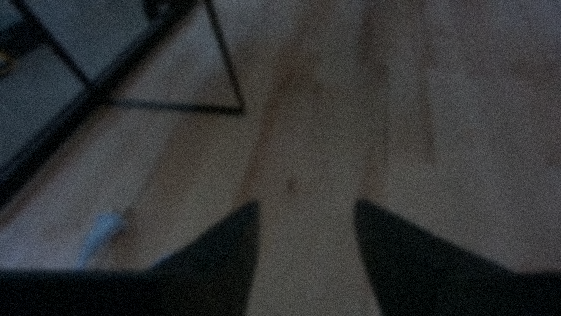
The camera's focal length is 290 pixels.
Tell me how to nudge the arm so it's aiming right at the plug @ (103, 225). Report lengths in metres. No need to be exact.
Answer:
0.16 left, 0.07 down
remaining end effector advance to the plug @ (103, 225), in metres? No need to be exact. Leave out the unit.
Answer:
0.10
